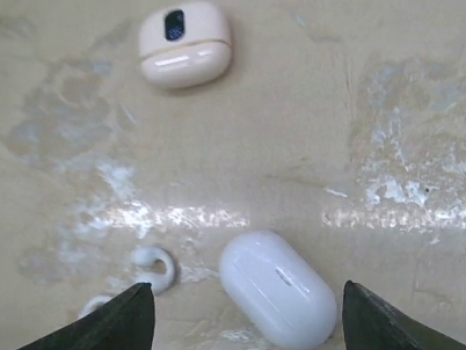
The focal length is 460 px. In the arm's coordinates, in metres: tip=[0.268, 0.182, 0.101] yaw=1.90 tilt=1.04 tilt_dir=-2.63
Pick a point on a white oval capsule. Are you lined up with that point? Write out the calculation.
White oval capsule: at (286, 300)
Going straight down, the gripper lands at: (290, 296)
Gap right in the image: about -0.003 m
Gap up in the image: about -0.002 m
Image right, in the arm's axes = (cos(yaw), sin(yaw)) = (cos(1.90), sin(1.90)) = (-0.323, 0.946)
Image up, in the arm's axes = (-sin(yaw), cos(yaw)) = (-0.946, -0.323)
Move = gap right * image right + gap up * image up = -0.003 * (-0.323, 0.946) + (-0.002) * (-0.946, -0.323) = (0.003, -0.002) m
Goal = tip + move = (0.268, 0.182) + (0.003, -0.002) = (0.271, 0.180) m
Length of the move = sqrt(0.003^2 + (-0.002)^2) = 0.004 m
Lined up (within 0.02 m)? 0.004 < 0.02, so yes
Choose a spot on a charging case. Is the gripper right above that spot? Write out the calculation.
Charging case: at (184, 37)
Going straight down, the gripper lands at: (290, 296)
Gap right in the image: about -0.056 m
Gap up in the image: about 0.137 m
Image right, in the arm's axes = (cos(yaw), sin(yaw)) = (cos(1.90), sin(1.90)) = (-0.323, 0.946)
Image up, in the arm's axes = (-sin(yaw), cos(yaw)) = (-0.946, -0.323)
Move = gap right * image right + gap up * image up = -0.056 * (-0.323, 0.946) + 0.137 * (-0.946, -0.323) = (-0.112, -0.097) m
Goal = tip + move = (0.268, 0.182) + (-0.112, -0.097) = (0.156, 0.085) m
Length of the move = sqrt((-0.112)^2 + (-0.097)^2) = 0.148 m
Lined up (within 0.02 m)? 0.148 >= 0.02, so no
